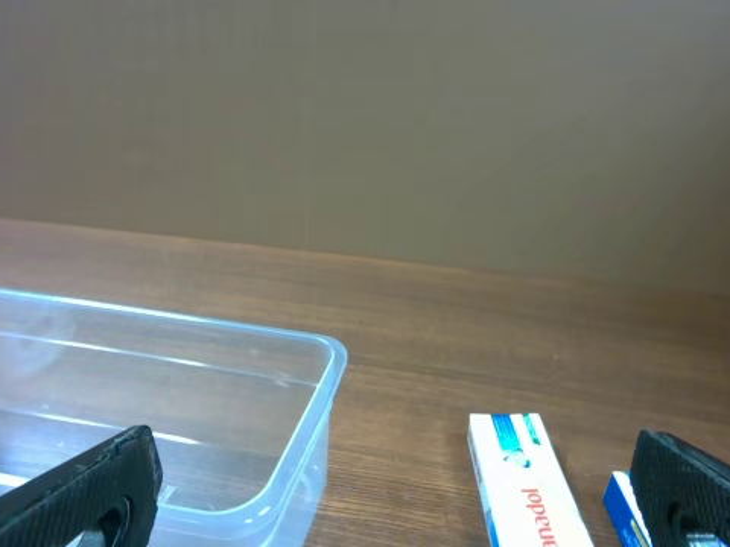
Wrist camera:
I want to know how far pixel (642, 230) is from the camera.
A) 0.312 metres B) 1.002 metres C) 0.559 metres
C) 0.559 metres
Distance from pixel (137, 55) to pixel (70, 499)?
A) 0.637 metres B) 0.158 metres C) 0.317 metres
A) 0.637 metres
camera distance: pixel (137, 55) less than pixel (70, 499)?
A) Yes B) No
B) No
Is pixel (98, 181) at a shallower depth than pixel (269, 395)?
A) No B) Yes
A) No
What's the camera depth reading for pixel (415, 190)?
A) 1.234 metres B) 0.597 metres
B) 0.597 metres
Could you estimate how far pixel (723, 210) is from the camera?
A) 0.243 metres B) 0.112 metres C) 1.149 metres D) 0.529 metres
D) 0.529 metres
How far are pixel (98, 181) and pixel (415, 190) from each other?
A) 0.424 metres B) 0.800 metres C) 0.225 metres
A) 0.424 metres
How far is pixel (723, 210) located from pixel (269, 395)?
A) 0.541 metres B) 0.861 metres C) 0.340 metres
A) 0.541 metres
